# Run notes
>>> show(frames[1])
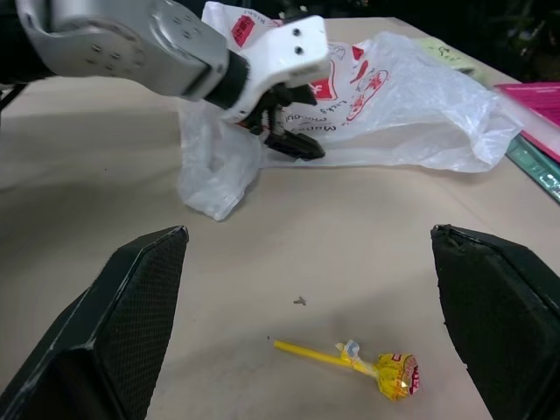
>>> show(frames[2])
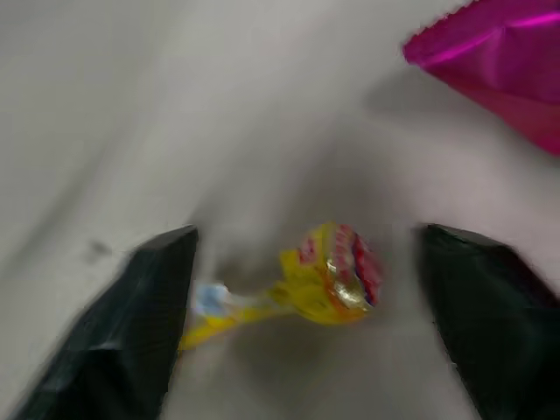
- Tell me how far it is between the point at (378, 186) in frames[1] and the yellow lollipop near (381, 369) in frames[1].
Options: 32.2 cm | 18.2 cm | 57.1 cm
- 18.2 cm
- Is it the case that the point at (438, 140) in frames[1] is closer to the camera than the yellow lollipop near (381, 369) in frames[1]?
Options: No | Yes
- No
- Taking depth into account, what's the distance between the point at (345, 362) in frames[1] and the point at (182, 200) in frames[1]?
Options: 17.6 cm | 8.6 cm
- 17.6 cm
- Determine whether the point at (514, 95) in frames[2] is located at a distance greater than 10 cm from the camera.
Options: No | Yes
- No
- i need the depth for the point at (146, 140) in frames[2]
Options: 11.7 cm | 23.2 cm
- 11.7 cm
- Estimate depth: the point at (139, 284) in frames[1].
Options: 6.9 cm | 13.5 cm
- 6.9 cm
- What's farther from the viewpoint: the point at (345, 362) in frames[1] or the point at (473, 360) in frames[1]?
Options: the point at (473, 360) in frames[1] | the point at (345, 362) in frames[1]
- the point at (345, 362) in frames[1]
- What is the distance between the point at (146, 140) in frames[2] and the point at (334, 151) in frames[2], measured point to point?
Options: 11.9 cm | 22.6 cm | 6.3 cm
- 6.3 cm
